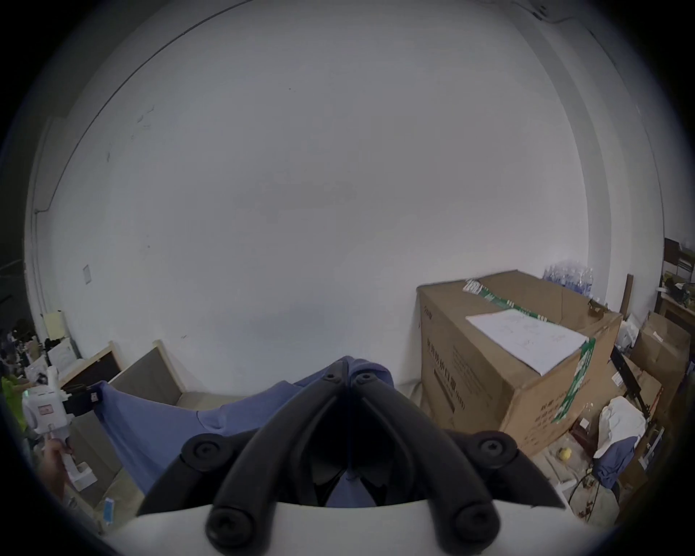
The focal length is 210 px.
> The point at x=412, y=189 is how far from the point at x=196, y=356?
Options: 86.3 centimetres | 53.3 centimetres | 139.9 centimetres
139.9 centimetres
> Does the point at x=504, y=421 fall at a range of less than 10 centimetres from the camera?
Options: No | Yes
No
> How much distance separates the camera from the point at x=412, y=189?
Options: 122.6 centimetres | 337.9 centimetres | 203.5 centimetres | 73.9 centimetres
73.9 centimetres
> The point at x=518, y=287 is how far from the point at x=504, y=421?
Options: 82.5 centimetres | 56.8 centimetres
56.8 centimetres
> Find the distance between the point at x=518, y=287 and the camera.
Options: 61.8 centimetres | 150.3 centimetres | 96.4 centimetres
61.8 centimetres
